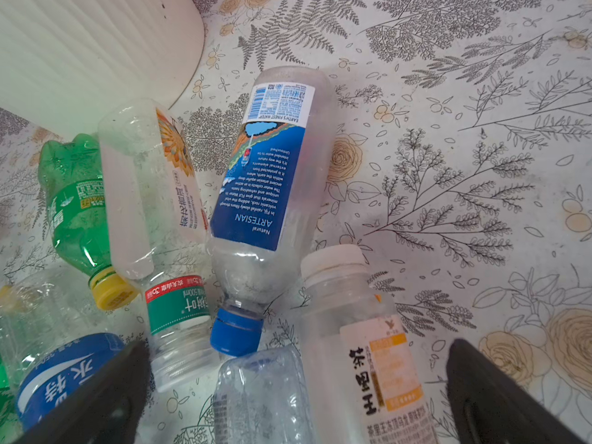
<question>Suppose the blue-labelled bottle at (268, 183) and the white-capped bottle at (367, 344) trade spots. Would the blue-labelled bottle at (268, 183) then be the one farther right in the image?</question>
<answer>Yes</answer>
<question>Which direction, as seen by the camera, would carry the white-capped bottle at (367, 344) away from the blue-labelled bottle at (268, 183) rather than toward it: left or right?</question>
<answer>Right</answer>
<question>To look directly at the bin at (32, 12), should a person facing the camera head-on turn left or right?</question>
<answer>Right</answer>
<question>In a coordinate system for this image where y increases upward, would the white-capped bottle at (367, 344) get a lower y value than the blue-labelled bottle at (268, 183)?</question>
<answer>Yes</answer>
